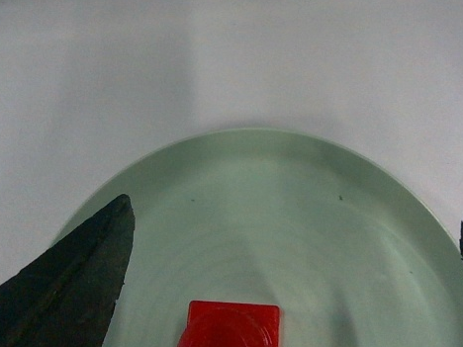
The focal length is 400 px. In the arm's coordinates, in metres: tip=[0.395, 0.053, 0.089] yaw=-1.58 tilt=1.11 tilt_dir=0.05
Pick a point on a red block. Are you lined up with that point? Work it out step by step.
Red block: pixel (231, 326)
Where the gripper would land if lowered vertically: (304, 277)
Gap right in the image: about -0.022 m
Gap up in the image: about -0.022 m
Image right, in the arm's axes = (cos(yaw), sin(yaw)) = (cos(-1.58), sin(-1.58)) = (-0.009, -1.000)
Image up, in the arm's axes = (-sin(yaw), cos(yaw)) = (1.000, -0.009)
Move = gap right * image right + gap up * image up = -0.022 * (-0.009, -1.000) + (-0.022) * (1.000, -0.009) = (-0.022, 0.022) m
Goal = tip + move = (0.395, 0.053) + (-0.022, 0.022) = (0.373, 0.075) m
Distance to move = sqrt((-0.022)^2 + 0.022^2) = 0.031 m
Lined up (within 0.02 m)? 0.031 >= 0.02, so no
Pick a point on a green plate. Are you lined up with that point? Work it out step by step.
Green plate: pixel (284, 193)
Where the gripper would land if lowered vertically: (304, 277)
Gap right in the image: about -0.007 m
Gap up in the image: about 0.037 m
Image right, in the arm's axes = (cos(yaw), sin(yaw)) = (cos(-1.58), sin(-1.58)) = (-0.009, -1.000)
Image up, in the arm's axes = (-sin(yaw), cos(yaw)) = (1.000, -0.009)
Move = gap right * image right + gap up * image up = -0.007 * (-0.009, -1.000) + 0.037 * (1.000, -0.009) = (0.037, 0.007) m
Goal = tip + move = (0.395, 0.053) + (0.037, 0.007) = (0.432, 0.060) m
Distance to move = sqrt(0.037^2 + 0.007^2) = 0.038 m
Lined up (within 0.02 m)? 0.038 >= 0.02, so no
